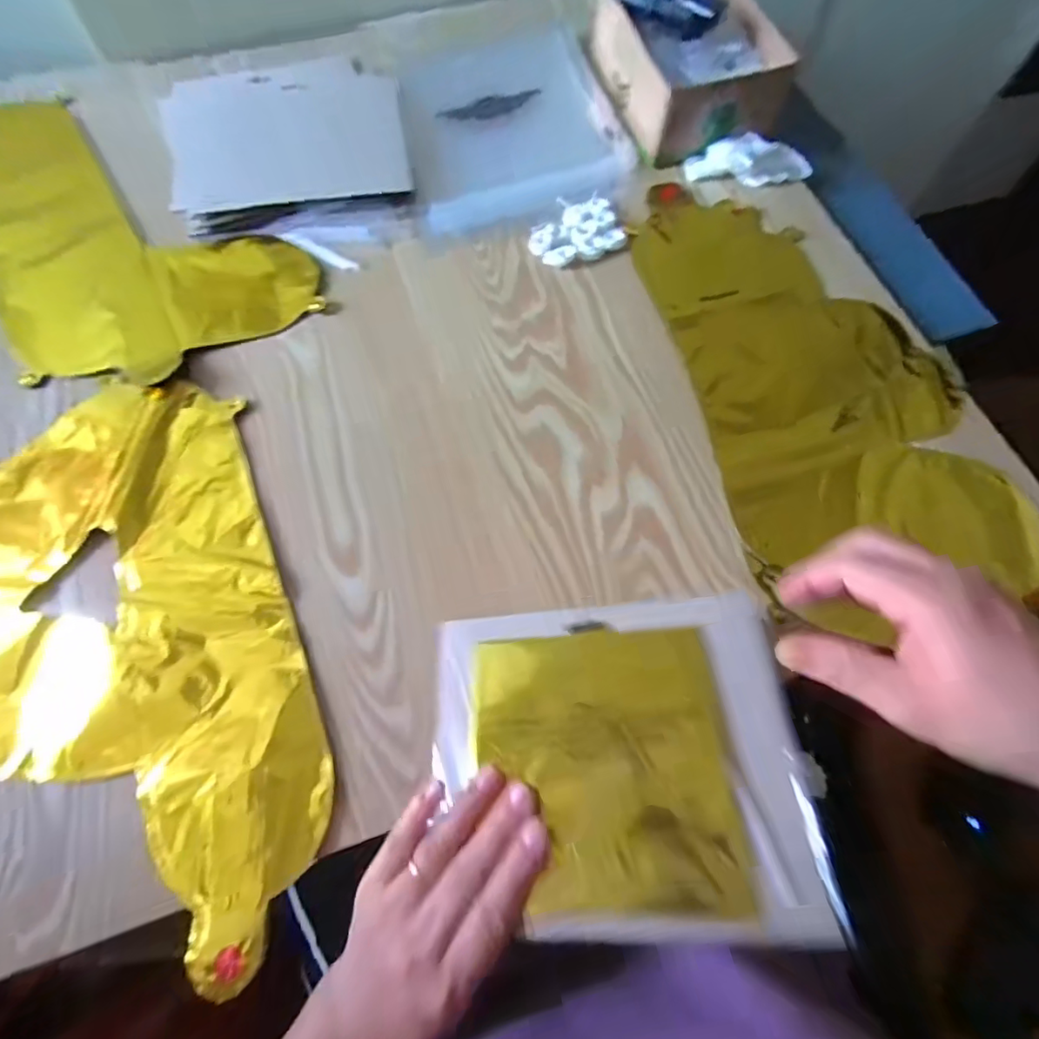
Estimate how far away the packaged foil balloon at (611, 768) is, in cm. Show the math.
Endpoints: (432, 768), (801, 768)
Actual span ≈ 20.4 cm
Span in pixels = 801 − 432 = 369 px
Focal length ≈ 520 px
Distance from the camera = focal length × actual span ÷ span in pixels = 520 × 20.4 ÷ 369 = 28.7 cm
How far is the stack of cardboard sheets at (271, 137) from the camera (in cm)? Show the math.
Endpoints: (171, 164), (403, 125)
Actual span ≈ 22.7 cm
Span in pixels = √((403 − 171)² + (164 − 125)²) = 235 px
Distance from the camera = focal length × actual span ÷ span in pixels = 520 × 22.7 ÷ 235 = 50.2 cm
